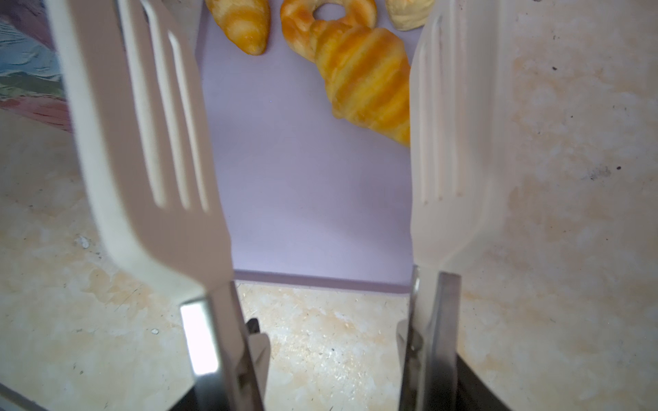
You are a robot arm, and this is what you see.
Question: how far the surface at column 533, row 197 from the surface at column 327, row 64
Answer: 23.3 cm

Question: How far apart, point to point, are the surface at column 557, row 70 and the surface at column 397, row 33?
Answer: 17.1 cm

Question: In this picture, how far from the camera is the surface at column 341, row 137?
Answer: 24.4 cm

Question: What's the distance to the surface at column 327, row 64 from the camera position?
Answer: 20.7 cm

Question: So how far away from us is the surface at column 171, row 398 in this picture?
Answer: 22.8 cm

Question: How far into the scene is the surface at column 397, row 33, counting from the camera?
Answer: 25.3 cm

Question: Estimate the distance that separates the surface at column 341, row 137 and the surface at column 531, row 367.
Answer: 27.0 cm

